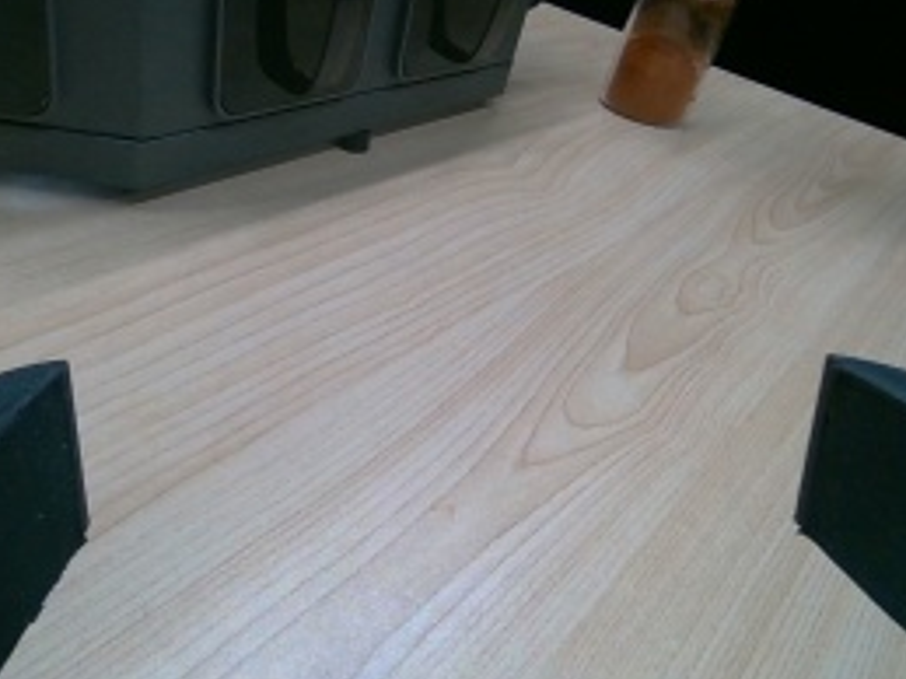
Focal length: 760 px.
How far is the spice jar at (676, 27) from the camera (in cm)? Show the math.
Physical size ≈ 5.7 cm
Opposite edges: (635, 10), (718, 46)
Size in the image = √((718 − 635)² + (46 − 10)²) = 90 px
Distance from the camera = focal length × physical size ÷ size in the image = 760 × 5.7 ÷ 90 = 48.1 cm
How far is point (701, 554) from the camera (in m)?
0.21
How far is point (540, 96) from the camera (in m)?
0.52
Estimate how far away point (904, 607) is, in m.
0.08
